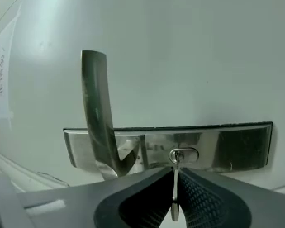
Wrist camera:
Query: What's the depth of the lever handle @ (97, 106) in this frame?
Result: 12.8 centimetres.
Query: Find how much deeper the surface at (131, 125) is than the key @ (174, 187) in this image.
Result: Around 6.6 centimetres, I think.
Query: Tell me how far into the scene the small oval keyhole @ (183, 155) sits, measured from the camera.
Result: 14.8 centimetres, roughly.
Query: The surface at (89, 154) and the surface at (228, 83): which of them is farther from the lens?
Result: The surface at (89, 154) is deeper.
Query: Could you estimate how far the surface at (223, 135) is from the camera?
Result: The camera is 12.8 centimetres from the surface at (223, 135).
Query: Work out how far the surface at (139, 120) is from the camera's viewpoint.
Result: It's 15.9 centimetres away.
Query: If you stretched a string from the small oval keyhole @ (183, 155) straight to the key @ (174, 187), how long would it be?
Result: roughly 5.7 centimetres
